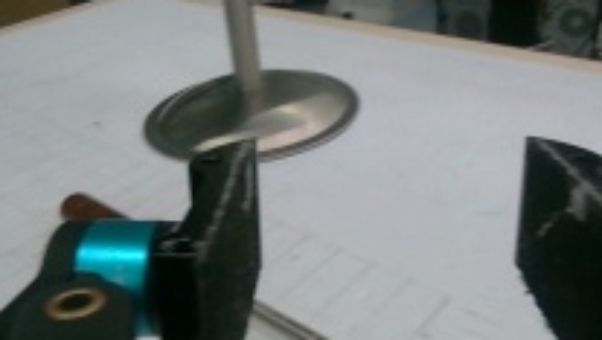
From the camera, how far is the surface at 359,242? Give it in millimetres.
around 298 mm

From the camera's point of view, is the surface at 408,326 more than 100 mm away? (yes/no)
yes

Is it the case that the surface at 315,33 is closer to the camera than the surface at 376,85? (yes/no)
no

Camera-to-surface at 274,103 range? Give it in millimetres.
around 427 mm

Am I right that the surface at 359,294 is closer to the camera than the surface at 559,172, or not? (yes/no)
no

